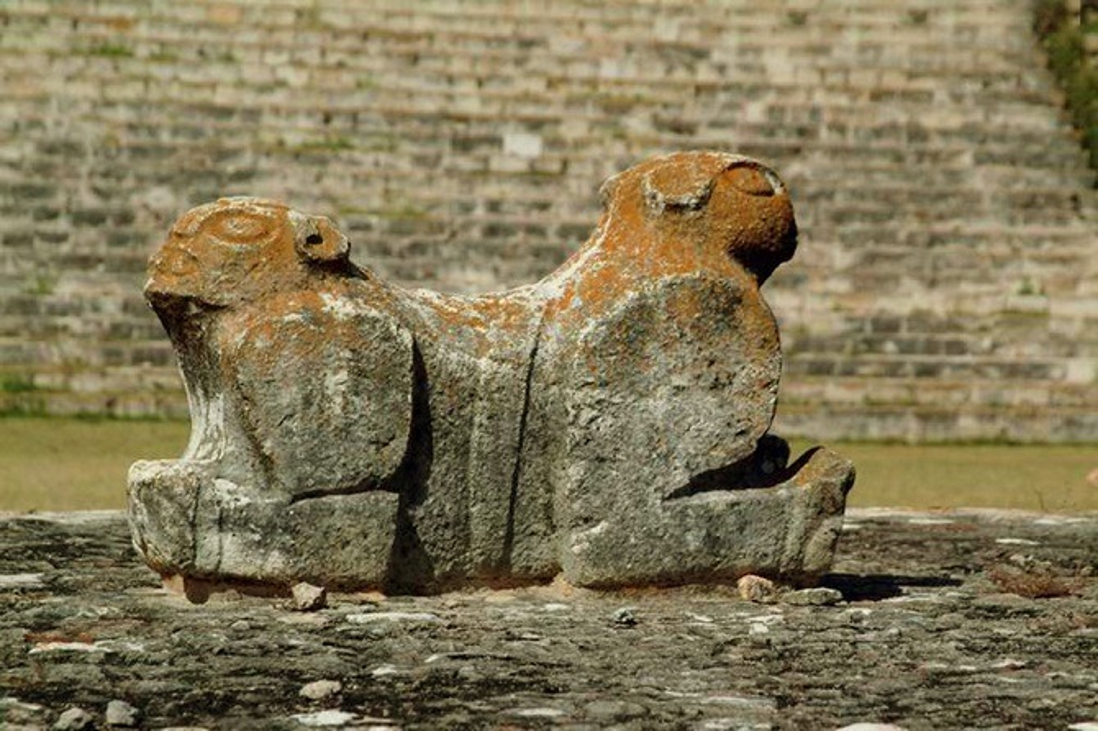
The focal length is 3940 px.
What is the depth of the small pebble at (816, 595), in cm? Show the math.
Edges: (781, 600), (843, 594)
True size: about 21.7 cm
Size in the image = sqrt((843 - 781)^2 + (600 - 594)^2) = 62 px
Distance from the camera = focal length * true size / size in the image = 3940 * 21.7 / 62 = 1379.0 cm
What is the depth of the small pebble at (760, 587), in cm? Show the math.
Edges: (736, 586), (778, 590)
True size: about 14.9 cm
Size in the image = sqrt((778 - 736)^2 + (590 - 586)^2) = 42 px
Distance from the camera = focal length * true size / size in the image = 3940 * 14.9 / 42 = 1397.8 cm
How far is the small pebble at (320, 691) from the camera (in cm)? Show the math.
Edges: (299, 694), (342, 685)
True size: about 11.6 cm
Size in the image = sqrt((342 - 299)^2 + (694 - 685)^2) = 44 px
Distance from the camera = focal length * true size / size in the image = 3940 * 11.6 / 44 = 1038.7 cm
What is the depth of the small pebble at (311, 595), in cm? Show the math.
Edges: (291, 596), (327, 596)
True size: about 12.1 cm
Size in the image = 327 - 291 = 36 px
Distance from the camera = focal length * true size / size in the image = 3940 * 12.1 / 36 = 1324.3 cm
